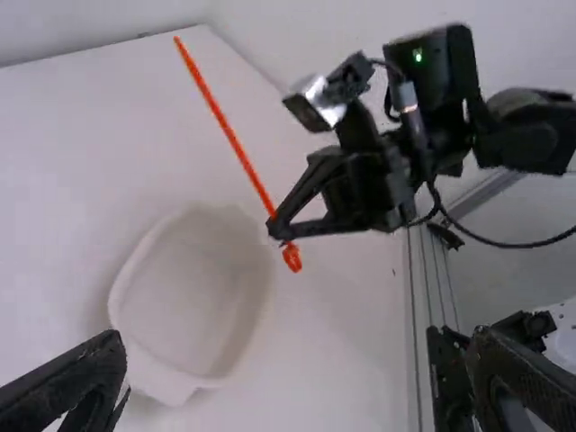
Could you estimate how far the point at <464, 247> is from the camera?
~100.9 cm

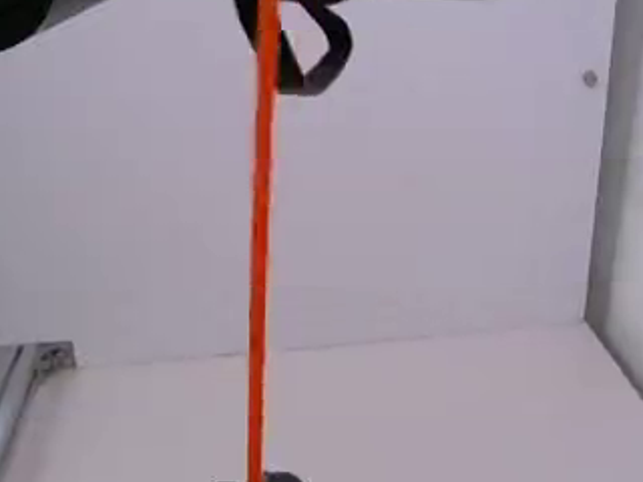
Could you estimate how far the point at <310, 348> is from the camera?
~95.8 cm

